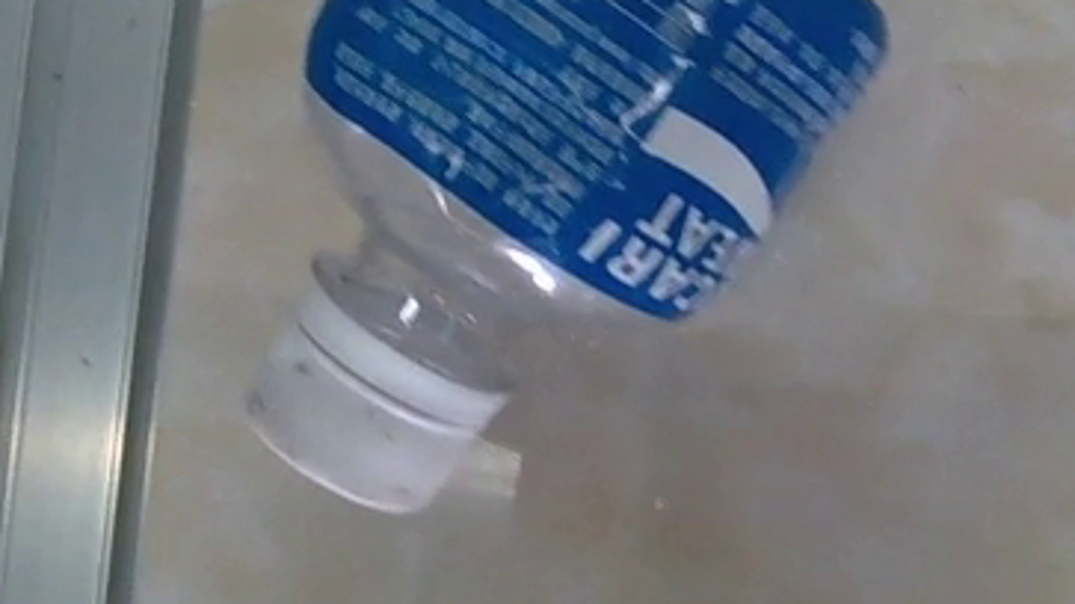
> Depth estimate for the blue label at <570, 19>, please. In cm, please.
12.7 centimetres.
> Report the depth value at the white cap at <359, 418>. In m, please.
0.146 metres.
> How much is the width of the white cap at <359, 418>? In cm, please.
2.0 centimetres.
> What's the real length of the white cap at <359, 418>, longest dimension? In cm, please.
2.9 centimetres.
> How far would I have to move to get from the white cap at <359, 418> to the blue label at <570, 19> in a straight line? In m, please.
0.057 metres.
